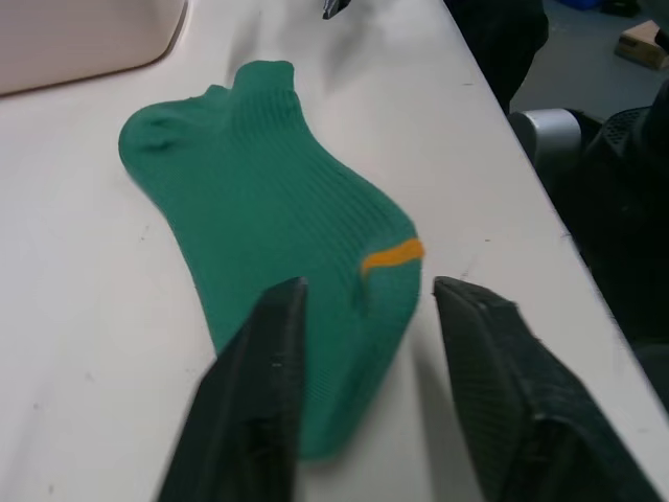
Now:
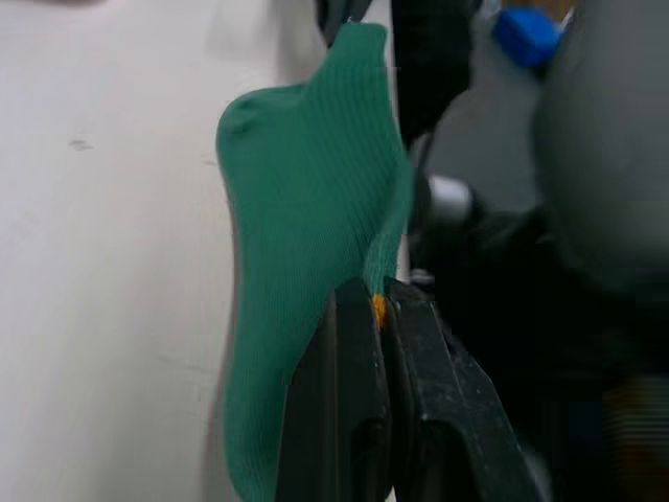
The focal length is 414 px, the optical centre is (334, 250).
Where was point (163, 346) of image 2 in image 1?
hidden
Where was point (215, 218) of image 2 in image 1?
hidden
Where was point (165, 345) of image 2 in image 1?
hidden
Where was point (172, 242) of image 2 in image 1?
hidden
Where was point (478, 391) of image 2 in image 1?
on the gripper
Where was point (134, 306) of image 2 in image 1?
hidden
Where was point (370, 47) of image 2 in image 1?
moved
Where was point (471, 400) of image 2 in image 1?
on the gripper
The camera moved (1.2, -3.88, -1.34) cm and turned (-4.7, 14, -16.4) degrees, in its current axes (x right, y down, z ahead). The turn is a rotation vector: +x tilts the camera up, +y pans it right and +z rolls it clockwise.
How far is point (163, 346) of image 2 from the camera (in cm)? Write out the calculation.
Match in image 1: hidden, so can't triangulate
Depth by eye ≈ 15.6 cm
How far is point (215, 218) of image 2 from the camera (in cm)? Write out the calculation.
Match in image 1: hidden, so can't triangulate
Depth by eye ≈ 19.4 cm
